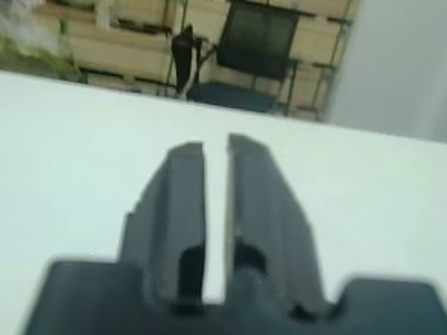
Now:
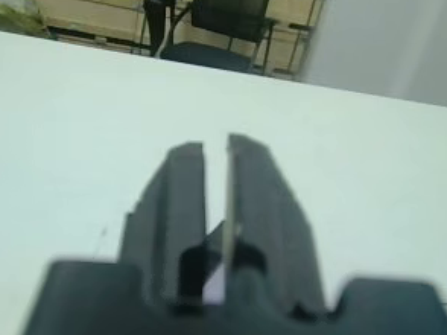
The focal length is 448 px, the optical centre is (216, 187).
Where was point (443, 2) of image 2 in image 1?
out of view
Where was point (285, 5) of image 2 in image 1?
[308, 45]
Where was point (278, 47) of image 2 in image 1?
[302, 86]
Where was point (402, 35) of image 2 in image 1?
[426, 74]
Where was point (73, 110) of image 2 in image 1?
[110, 156]
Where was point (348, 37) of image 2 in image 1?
[372, 76]
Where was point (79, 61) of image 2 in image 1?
[114, 107]
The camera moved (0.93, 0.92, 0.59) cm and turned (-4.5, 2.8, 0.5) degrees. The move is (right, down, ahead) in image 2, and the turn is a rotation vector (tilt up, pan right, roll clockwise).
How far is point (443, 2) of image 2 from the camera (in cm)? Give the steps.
Match in image 1: out of view, so can't triangulate
Estimated depth ≈ 285.9 cm
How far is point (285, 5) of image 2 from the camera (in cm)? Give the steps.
Match in image 1: (308, 45)
Lens distortion: small
With the camera's turn undone = (308, 45) rotated by (4.5, -2.8, -0.5) degrees = (286, 6)
Parallax in x = 286 - 285 = 1 px, too small to triangulate
Estimated depth ≈ 313.8 cm
